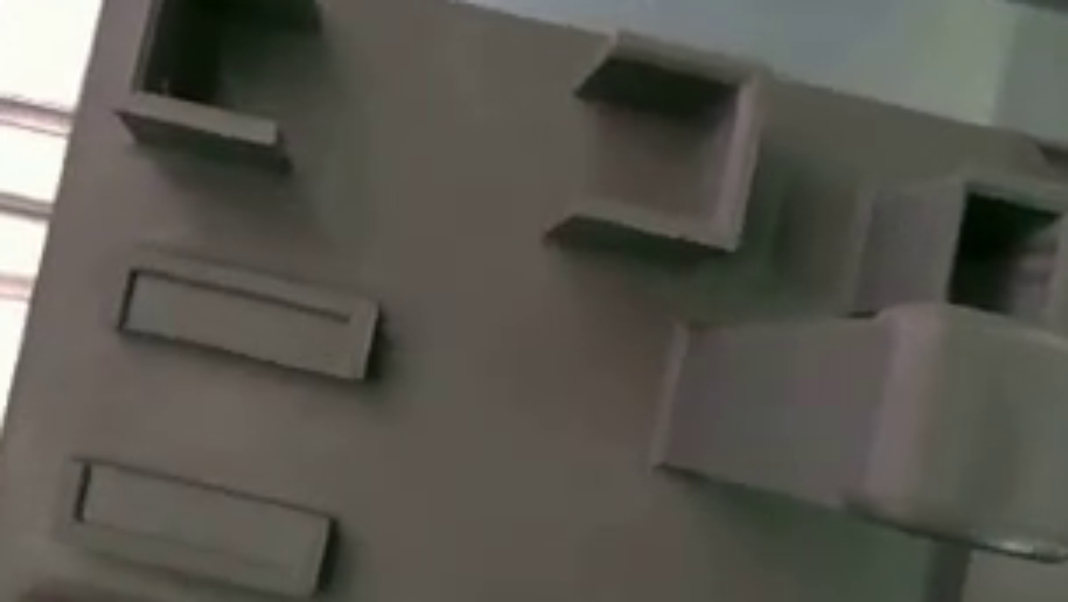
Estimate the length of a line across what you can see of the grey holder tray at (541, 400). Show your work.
True size ≈ 21.6 cm
Opposite edges: (14, 378), (953, 595)
Size in the image = √((953 − 14)² + (595 − 378)²) = 964 px
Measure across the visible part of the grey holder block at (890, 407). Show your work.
True size ≈ 2.7 cm
Opposite edges: (867, 515), (912, 307)
Size in the image = √((912 − 867)² + (515 − 307)²) = 213 px
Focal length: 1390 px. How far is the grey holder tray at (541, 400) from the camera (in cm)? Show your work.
Distance from the camera = focal length × true size ÷ size in the image = 1390 × 21.6 ÷ 964 = 31.1 cm
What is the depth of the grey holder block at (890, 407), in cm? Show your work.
Distance from the camera = focal length × true size ÷ size in the image = 1390 × 2.7 ÷ 213 = 17.6 cm
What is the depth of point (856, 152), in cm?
31.4
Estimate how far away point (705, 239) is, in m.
0.273
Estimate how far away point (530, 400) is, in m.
0.309
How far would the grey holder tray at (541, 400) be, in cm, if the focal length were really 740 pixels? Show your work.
Distance from the camera = focal length × true size ÷ size in the image = 740 × 21.6 ÷ 964 = 16.6 cm
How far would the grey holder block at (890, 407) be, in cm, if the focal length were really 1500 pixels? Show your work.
Distance from the camera = focal length × true size ÷ size in the image = 1500 × 2.7 ÷ 213 = 19.0 cm
